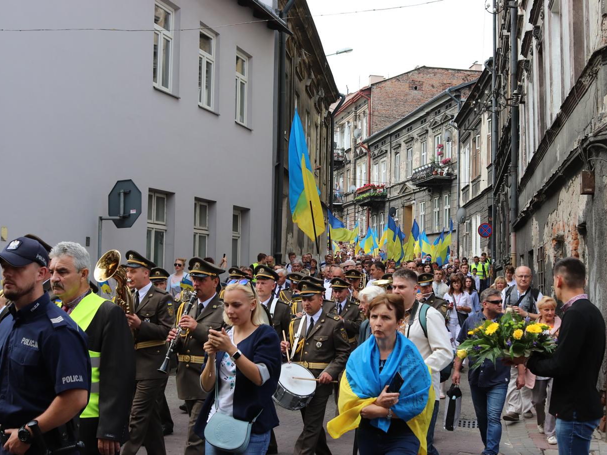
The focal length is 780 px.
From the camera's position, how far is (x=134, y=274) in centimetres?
767

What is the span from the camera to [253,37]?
19.5 meters

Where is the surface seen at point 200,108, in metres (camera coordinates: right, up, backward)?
(-2.20, 2.54, -16.65)

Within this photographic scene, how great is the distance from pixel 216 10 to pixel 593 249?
36.2 ft

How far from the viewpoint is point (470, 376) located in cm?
770

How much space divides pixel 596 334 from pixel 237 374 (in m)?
2.34

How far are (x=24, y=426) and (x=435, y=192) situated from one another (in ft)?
149

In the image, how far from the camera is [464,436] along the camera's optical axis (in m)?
9.13

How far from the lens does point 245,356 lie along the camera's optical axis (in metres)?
4.88

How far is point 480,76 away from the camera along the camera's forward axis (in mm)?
33999

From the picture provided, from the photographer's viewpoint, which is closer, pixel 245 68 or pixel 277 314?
pixel 277 314

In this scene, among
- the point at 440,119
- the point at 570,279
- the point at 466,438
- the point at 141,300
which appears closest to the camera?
the point at 570,279

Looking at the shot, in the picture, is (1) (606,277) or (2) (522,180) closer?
(1) (606,277)

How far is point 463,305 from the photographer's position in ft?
46.6

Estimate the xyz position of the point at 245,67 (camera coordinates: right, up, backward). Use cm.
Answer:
(-145, 399, -1944)

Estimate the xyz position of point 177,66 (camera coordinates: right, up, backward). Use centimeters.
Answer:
(-253, 325, -1566)

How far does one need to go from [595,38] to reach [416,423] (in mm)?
6294

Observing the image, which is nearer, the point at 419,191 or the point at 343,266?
the point at 343,266

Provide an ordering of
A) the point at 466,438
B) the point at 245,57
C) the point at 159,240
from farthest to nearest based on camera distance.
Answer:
the point at 245,57 → the point at 159,240 → the point at 466,438

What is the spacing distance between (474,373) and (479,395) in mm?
255

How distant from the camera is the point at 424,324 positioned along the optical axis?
6.27 metres

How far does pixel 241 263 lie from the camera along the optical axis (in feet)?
63.5

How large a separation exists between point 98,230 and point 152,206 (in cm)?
228
